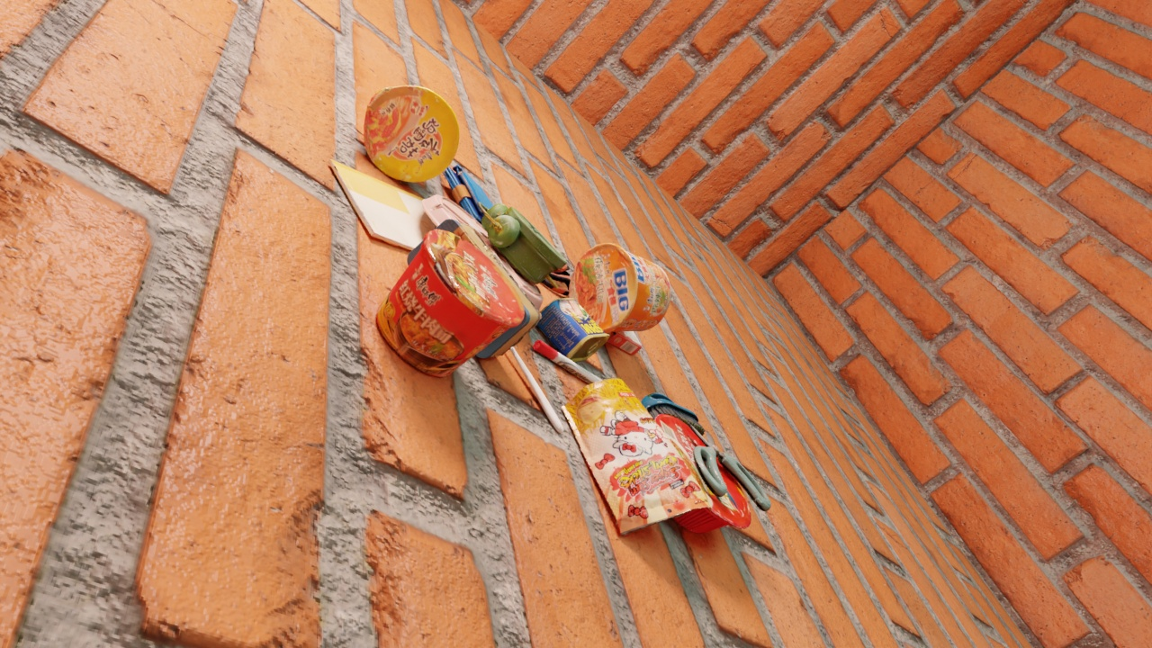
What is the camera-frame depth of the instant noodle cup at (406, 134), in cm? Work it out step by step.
Opposite edges: (413, 85), (413, 182)
True size across the view ≈ 14.5 cm
Size in the image = 182 - 85 = 97 px
Focal length ≈ 830 px
Depth = focal length × true size / size in the image = 830 × 14.5 / 97 = 124.1 cm
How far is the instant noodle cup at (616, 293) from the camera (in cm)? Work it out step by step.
Opposite edges: (573, 289), (671, 289)
True size across the view ≈ 16.3 cm
Size in the image = 671 - 573 = 98 px
Depth = focal length × true size / size in the image = 830 × 16.3 / 98 = 138.1 cm
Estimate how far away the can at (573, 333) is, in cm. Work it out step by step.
Opposite edges: (548, 304), (594, 354)
True size across the view ≈ 10.2 cm
Size in the image = √((594 - 548)² + (354 - 304)²) = 68 px
Depth = focal length × true size / size in the image = 830 × 10.2 / 68 = 124.5 cm
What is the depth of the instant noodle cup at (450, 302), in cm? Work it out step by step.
Opposite edges: (397, 354), (492, 260)
True size across the view ≈ 14.5 cm
Size in the image = √((492 - 397)² + (354 - 260)²) = 134 px
Depth = focal length × true size / size in the image = 830 × 14.5 / 134 = 89.8 cm
